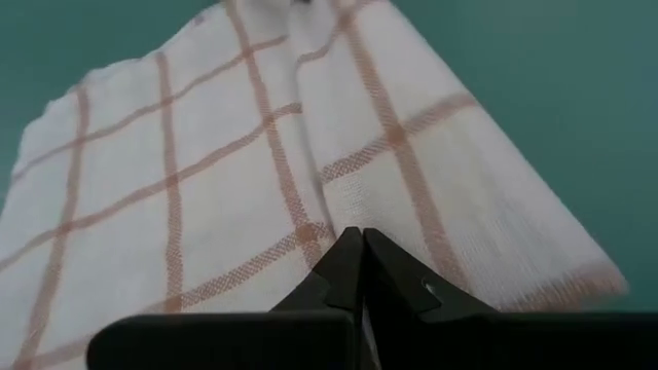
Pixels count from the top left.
(1) How far into the scene is the surface at (260,143), counting from the camera?
Solution: approx. 14.0 cm
(2) For the surface at (47,310) and the surface at (515,205), which is farther from the camera?
Solution: the surface at (47,310)
(3) what's the real distance the surface at (250,222) to the surface at (413,85)
Solution: approx. 8.0 cm
(4) I need the depth offset of the surface at (170,133) relative to the surface at (473,215), please.
Solution: approx. 6.2 cm
